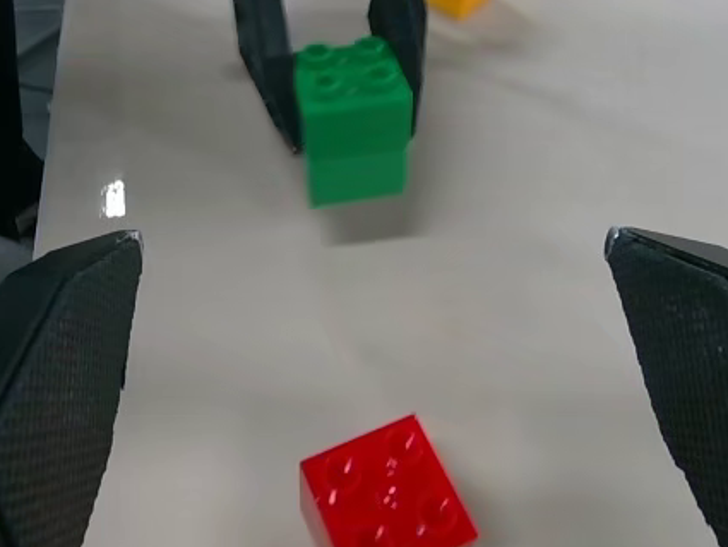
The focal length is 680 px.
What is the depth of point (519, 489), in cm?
16.9
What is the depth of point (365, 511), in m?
0.146
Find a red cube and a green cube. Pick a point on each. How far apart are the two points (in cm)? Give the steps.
Red cube: at (386, 516), depth: about 14.5 cm
Green cube: at (352, 88), depth: about 19.3 cm
Difference in the image plane: about 9.9 cm
Depth difference = 19.3 - 14.5 = 4.8 cm
Straight-line distance = sqrt(difference in the image plane^2 + depth difference^2) = sqrt(9.9^2 + 4.8^2) = 11.0 cm
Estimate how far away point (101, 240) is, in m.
0.090
